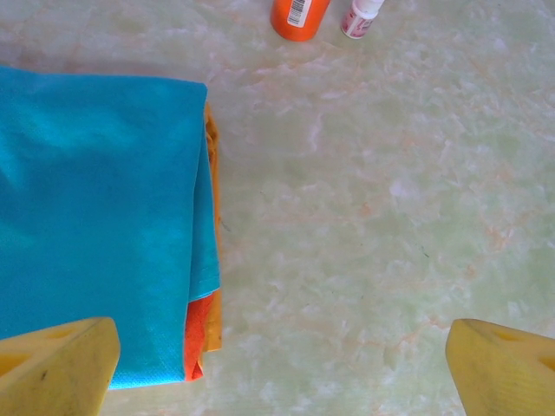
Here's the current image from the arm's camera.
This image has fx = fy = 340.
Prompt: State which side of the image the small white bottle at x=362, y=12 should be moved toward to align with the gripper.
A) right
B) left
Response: B) left

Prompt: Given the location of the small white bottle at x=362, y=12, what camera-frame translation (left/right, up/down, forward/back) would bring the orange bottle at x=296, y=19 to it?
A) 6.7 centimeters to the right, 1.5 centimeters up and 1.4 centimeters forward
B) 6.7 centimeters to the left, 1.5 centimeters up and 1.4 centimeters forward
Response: A) 6.7 centimeters to the right, 1.5 centimeters up and 1.4 centimeters forward

